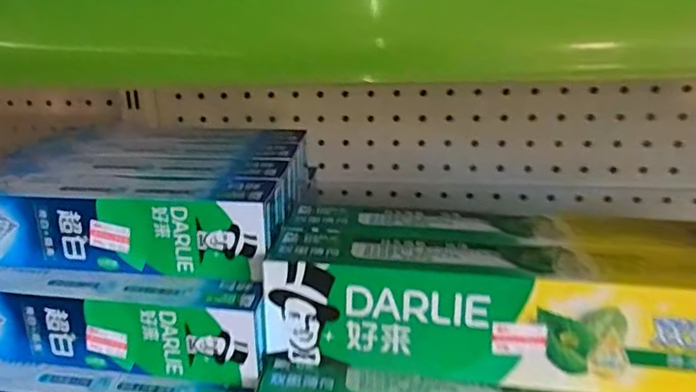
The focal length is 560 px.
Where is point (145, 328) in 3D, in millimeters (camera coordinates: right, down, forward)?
(-104, 68, 278)

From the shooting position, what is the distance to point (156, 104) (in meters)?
0.561

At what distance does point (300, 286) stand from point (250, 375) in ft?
0.172

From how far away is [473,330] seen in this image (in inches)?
10.85

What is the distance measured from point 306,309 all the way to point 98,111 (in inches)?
16.21

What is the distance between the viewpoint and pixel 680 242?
308mm

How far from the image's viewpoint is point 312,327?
0.285 metres

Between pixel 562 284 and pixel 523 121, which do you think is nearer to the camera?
pixel 562 284

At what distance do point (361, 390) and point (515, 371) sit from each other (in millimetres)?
72

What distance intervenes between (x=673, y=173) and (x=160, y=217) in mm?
489

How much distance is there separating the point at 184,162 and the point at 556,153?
0.375 metres

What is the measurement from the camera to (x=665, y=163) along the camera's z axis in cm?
56.8

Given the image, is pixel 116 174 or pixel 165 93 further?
pixel 165 93

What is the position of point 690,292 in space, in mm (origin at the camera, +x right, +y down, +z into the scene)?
(141, 40, 259)

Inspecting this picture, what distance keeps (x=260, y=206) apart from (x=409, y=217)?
3.80 inches

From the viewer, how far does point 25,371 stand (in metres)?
0.288

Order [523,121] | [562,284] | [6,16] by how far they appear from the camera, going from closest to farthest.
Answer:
[6,16] → [562,284] → [523,121]

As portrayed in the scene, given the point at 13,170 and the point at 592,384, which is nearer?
the point at 592,384

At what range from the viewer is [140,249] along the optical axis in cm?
29.3

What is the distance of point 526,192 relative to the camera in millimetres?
580

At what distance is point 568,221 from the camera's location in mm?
333

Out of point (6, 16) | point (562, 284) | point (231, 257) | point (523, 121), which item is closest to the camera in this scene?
point (6, 16)

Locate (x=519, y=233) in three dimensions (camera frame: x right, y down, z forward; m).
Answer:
(0.088, 0.020, 0.315)
